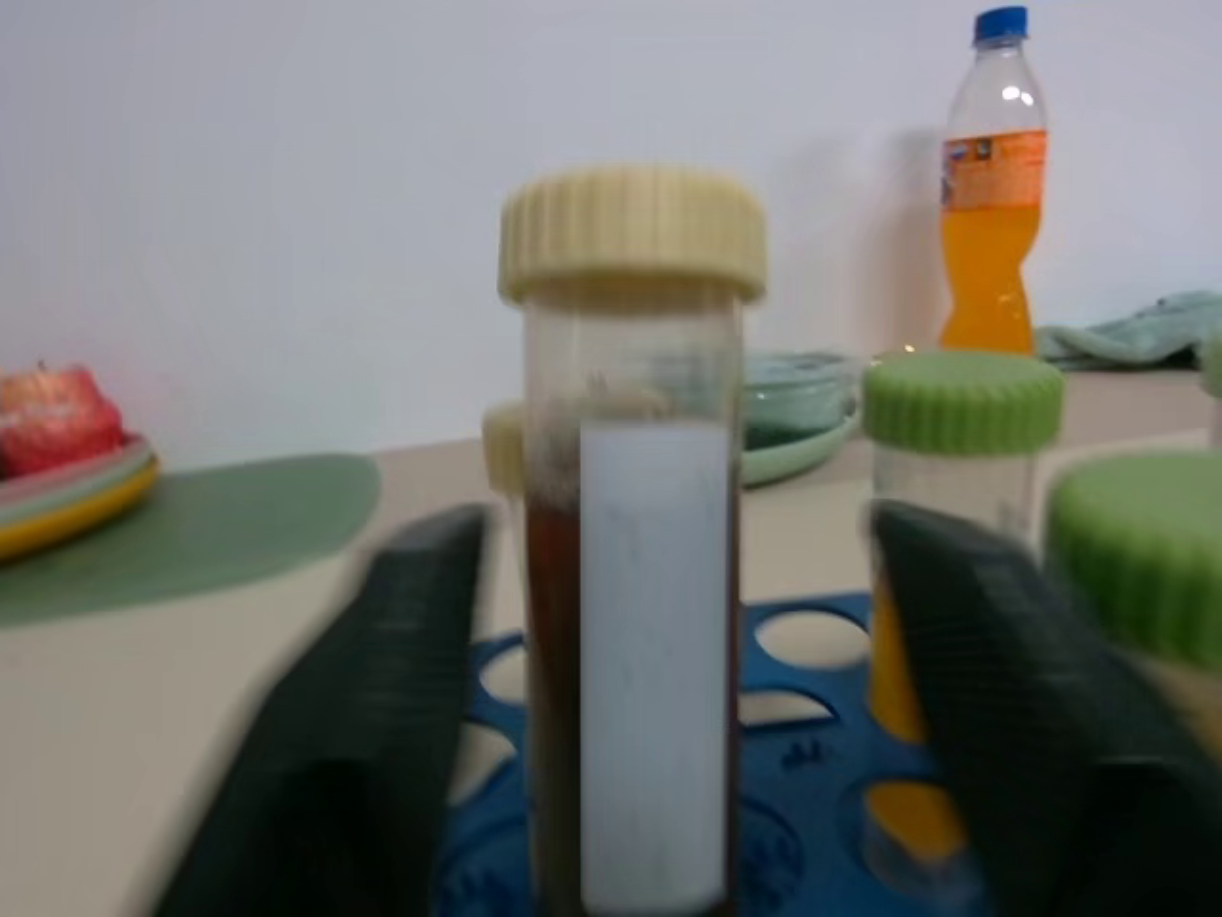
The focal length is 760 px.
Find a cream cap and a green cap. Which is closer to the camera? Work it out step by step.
Cream cap: at (613, 220), depth ≈ 8.1 cm
Green cap: at (940, 402), depth ≈ 12.5 cm
Compare the depths: 8.1 < 12.5
Closer to the camera: cream cap
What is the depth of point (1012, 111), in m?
0.470
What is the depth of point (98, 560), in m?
0.393
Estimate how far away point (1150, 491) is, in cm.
8.0
